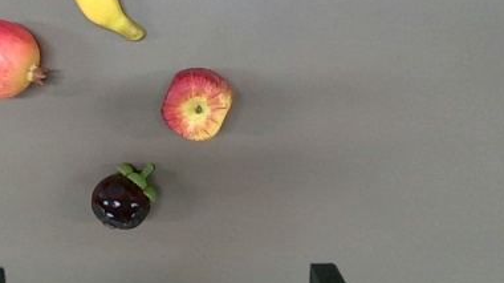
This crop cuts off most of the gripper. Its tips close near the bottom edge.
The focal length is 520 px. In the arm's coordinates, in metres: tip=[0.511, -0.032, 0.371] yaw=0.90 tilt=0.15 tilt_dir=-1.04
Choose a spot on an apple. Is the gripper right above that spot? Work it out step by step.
Apple: at (199, 96)
Spot straight below the gripper: (203, 59)
Offset right in the image: about -0.002 m
Offset up in the image: about -0.023 m
Image right, in the arm's axes = (cos(yaw), sin(yaw)) = (cos(0.90), sin(0.90)) = (0.622, 0.783)
Image up, in the arm's axes = (-sin(yaw), cos(yaw)) = (-0.783, 0.622)
Move = offset right * image right + offset up * image up = -0.002 * (0.622, 0.783) + (-0.023) * (-0.783, 0.622) = (0.017, -0.016) m
Goal = tip + move = (0.511, -0.032) + (0.017, -0.016) = (0.528, -0.048) m
Distance to move = sqrt(0.017^2 + (-0.016)^2) = 0.023 m
Lined up (within 0.02 m)? 0.023 >= 0.02, so no
